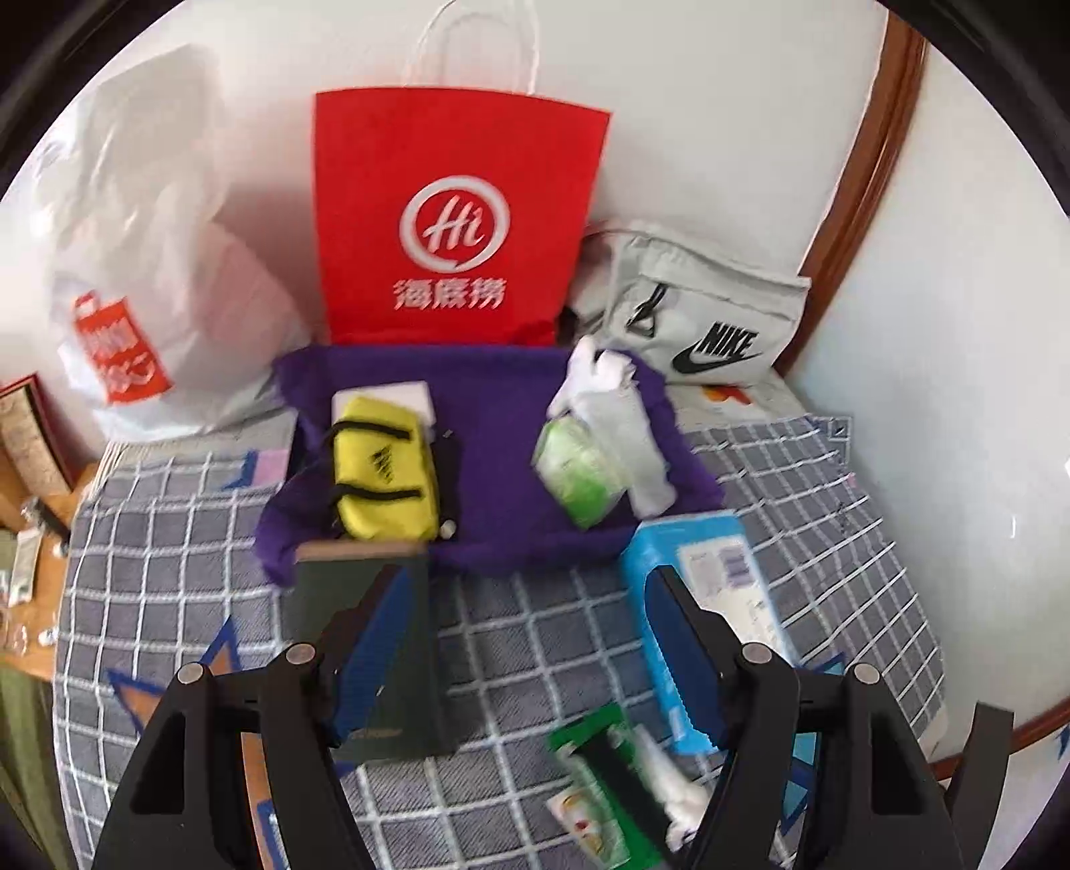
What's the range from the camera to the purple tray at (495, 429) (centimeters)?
roughly 36.0 cm
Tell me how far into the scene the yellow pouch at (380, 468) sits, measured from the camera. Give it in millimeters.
roughly 258 mm
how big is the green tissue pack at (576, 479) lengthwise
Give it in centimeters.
roughly 8.3 cm
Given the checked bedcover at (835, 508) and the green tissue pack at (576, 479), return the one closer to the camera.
the green tissue pack
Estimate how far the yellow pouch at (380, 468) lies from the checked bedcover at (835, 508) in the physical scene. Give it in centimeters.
roughly 49.7 cm
